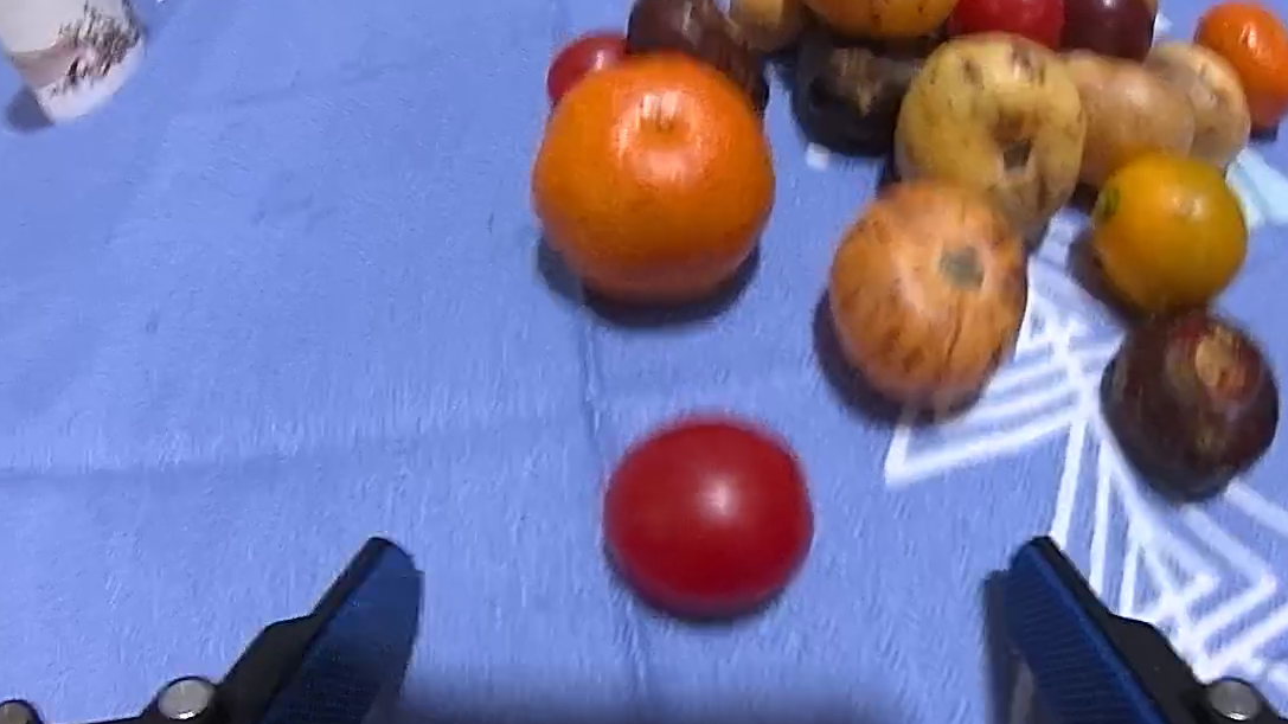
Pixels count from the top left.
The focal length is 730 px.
(1) Could you tell me the width of the small red tomato at (709, 507)? Answer in inches. Use a full sentence.
Solution: Width-wise, the small red tomato at (709, 507) comes in at 1.2 in.
(2) Pick the nearer of the small red tomato at (709, 507) and the small glossy red round fruit at (603, 47). Use a full sentence.
Solution: Of the small red tomato at (709, 507) and the small glossy red round fruit at (603, 47), the camera is closer to the small red tomato.
